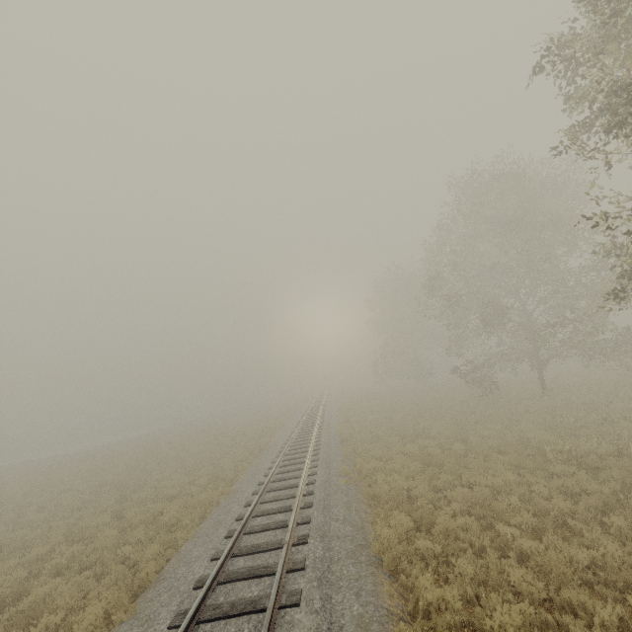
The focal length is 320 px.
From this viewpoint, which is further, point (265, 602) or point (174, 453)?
point (174, 453)

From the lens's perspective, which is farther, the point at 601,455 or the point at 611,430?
the point at 611,430

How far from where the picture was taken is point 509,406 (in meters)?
21.6

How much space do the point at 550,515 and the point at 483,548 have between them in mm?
1729

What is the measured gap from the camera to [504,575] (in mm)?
6266

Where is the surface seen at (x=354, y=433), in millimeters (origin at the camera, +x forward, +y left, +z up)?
(21422, -2577, -7933)

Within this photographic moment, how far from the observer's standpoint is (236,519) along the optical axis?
398 inches

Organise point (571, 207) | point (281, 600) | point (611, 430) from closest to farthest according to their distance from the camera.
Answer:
point (281, 600)
point (611, 430)
point (571, 207)

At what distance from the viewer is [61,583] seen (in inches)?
352

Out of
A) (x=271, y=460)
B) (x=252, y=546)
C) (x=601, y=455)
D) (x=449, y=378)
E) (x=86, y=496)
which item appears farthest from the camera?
(x=449, y=378)

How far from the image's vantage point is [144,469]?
21.2 metres

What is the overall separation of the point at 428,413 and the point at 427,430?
4994 millimetres

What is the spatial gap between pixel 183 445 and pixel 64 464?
39.3ft

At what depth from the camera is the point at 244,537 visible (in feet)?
29.3

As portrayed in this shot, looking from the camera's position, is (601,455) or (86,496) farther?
(86,496)

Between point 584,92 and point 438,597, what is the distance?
35.5 feet

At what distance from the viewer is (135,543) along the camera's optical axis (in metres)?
11.1

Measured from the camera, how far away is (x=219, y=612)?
19.6 ft
